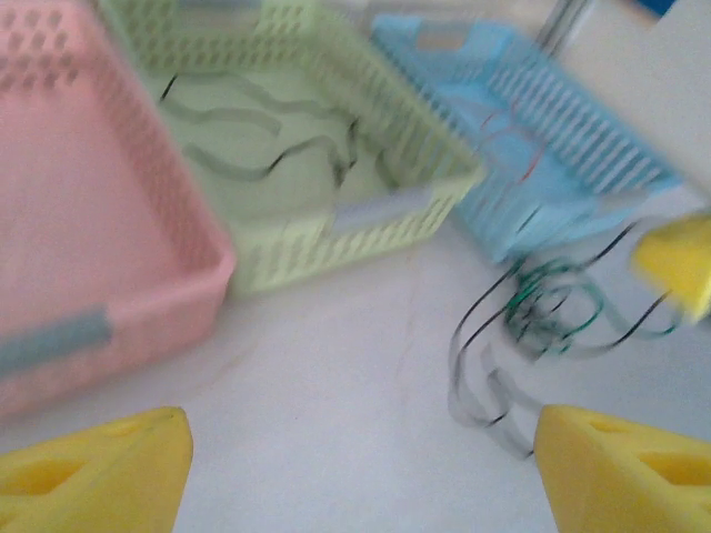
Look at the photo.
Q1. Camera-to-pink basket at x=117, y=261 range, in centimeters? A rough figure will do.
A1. 30 cm

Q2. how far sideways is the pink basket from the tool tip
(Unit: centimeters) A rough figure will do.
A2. left 17 cm

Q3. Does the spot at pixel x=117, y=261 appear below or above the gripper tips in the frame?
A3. above

